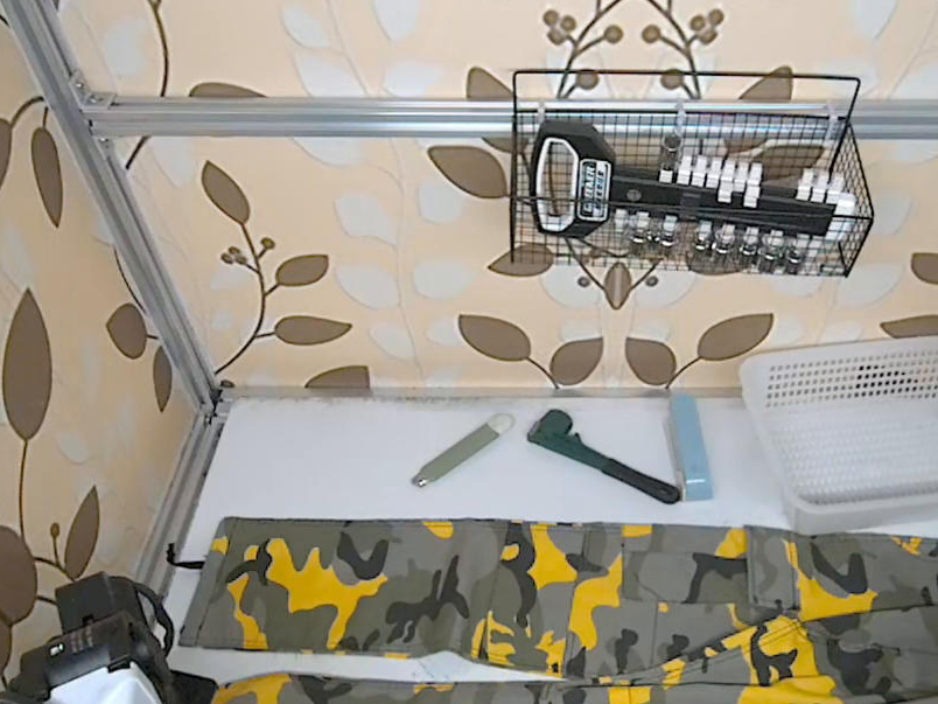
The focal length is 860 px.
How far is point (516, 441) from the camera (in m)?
1.179
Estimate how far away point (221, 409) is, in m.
1.242
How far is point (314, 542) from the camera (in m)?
1.068
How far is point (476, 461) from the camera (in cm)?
116.2
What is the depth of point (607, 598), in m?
1.016
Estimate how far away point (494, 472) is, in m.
1.150
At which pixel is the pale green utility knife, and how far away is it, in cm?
(460, 451), 116.4 cm
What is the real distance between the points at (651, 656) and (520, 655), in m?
0.148
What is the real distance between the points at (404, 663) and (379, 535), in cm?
18.0
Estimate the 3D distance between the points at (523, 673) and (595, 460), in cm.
31.4
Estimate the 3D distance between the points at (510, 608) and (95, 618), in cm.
47.3
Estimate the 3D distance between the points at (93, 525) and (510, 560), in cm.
49.2
